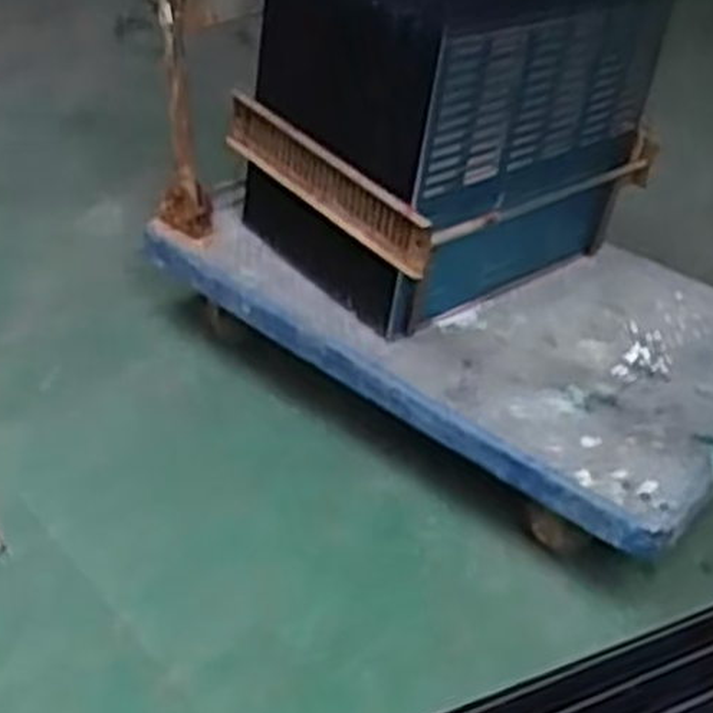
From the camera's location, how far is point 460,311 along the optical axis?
5.037 ft

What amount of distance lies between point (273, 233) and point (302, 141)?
203 millimetres

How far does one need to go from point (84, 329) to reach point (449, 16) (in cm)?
67.4

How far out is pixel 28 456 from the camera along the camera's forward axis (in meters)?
1.473

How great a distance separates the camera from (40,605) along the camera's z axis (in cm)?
127.8

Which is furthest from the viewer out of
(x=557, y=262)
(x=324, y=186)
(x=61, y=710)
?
(x=557, y=262)

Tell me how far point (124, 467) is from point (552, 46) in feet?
2.531

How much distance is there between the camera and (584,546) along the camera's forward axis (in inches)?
54.44

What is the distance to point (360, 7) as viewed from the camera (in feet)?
4.351

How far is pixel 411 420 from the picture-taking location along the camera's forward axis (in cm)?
141.6

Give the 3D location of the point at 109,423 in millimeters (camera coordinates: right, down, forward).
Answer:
(-326, 87, 1514)

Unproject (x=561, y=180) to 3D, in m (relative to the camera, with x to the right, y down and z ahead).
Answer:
(0.288, -0.247, 1.530)

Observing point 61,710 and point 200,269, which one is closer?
point 61,710

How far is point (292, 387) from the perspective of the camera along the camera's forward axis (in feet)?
5.062

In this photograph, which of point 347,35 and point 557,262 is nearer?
point 347,35

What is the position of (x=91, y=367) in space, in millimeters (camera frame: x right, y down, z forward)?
(-361, 13, 1550)

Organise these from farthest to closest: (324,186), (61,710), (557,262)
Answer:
(557,262)
(324,186)
(61,710)

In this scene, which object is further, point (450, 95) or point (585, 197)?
point (585, 197)

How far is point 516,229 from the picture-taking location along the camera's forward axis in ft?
5.042

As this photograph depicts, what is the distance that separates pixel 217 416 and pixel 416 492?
293 mm

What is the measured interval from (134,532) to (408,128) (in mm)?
606

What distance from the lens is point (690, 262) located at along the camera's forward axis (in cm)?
198.7

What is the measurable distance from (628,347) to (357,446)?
398 millimetres
